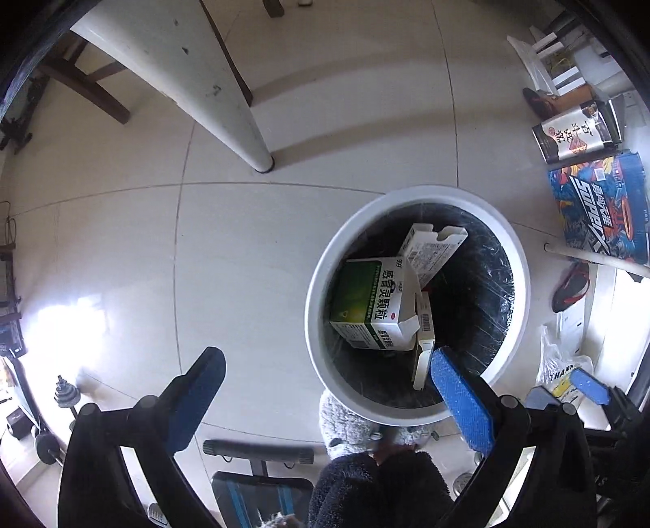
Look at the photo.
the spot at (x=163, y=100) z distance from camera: 407 mm
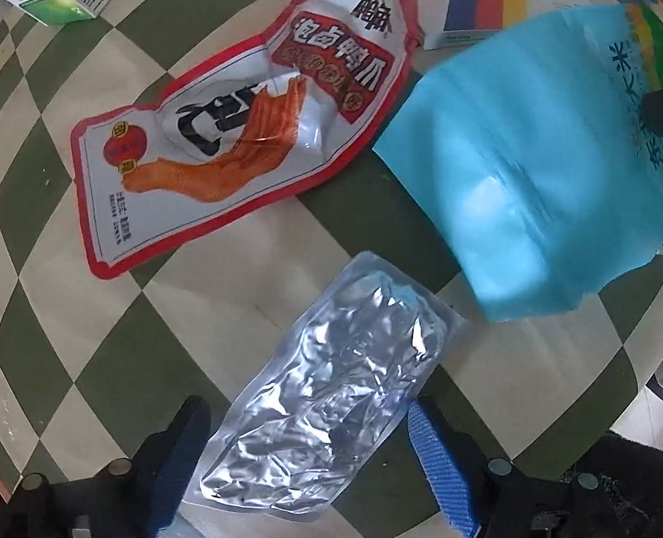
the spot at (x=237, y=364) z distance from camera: 88 mm
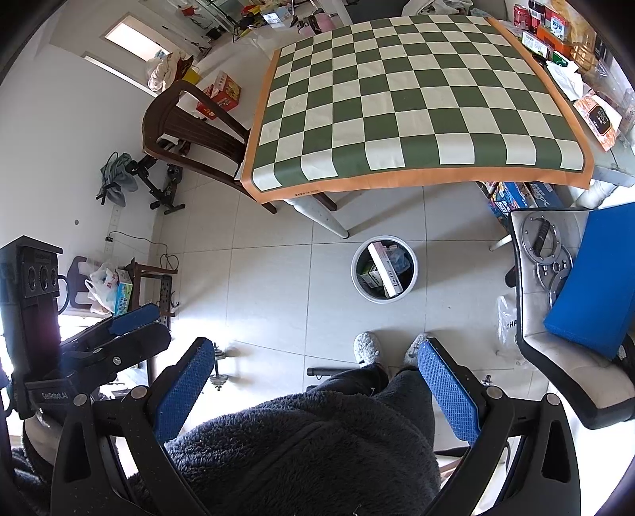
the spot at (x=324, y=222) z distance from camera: 951 mm
